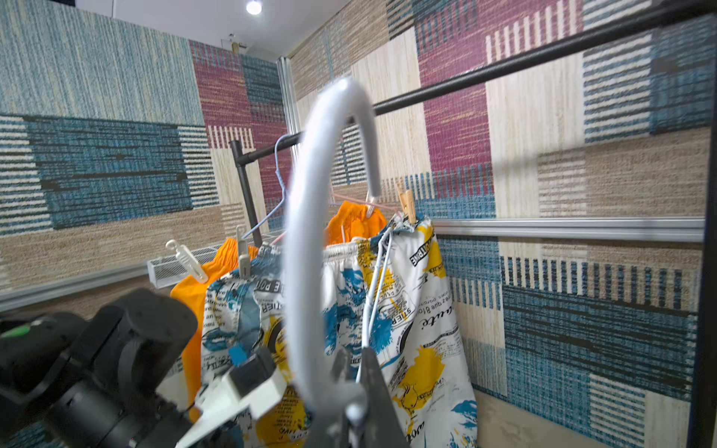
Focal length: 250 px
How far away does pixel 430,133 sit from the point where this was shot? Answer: The camera is separated from pixel 430,133 by 0.588 meters.
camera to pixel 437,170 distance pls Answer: The camera's distance to pixel 437,170 comes out to 0.597 meters.
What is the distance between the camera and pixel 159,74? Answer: The depth of pixel 159,74 is 0.640 meters.
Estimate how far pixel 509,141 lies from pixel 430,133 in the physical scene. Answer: The 3D distance between pixel 430,133 and pixel 509,141 comes to 0.166 meters.
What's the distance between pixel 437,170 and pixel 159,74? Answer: Pixel 437,170 and pixel 159,74 are 0.734 meters apart.
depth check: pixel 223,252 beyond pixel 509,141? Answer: no
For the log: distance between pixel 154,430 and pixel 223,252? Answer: The actual distance between pixel 154,430 and pixel 223,252 is close to 0.204 meters.
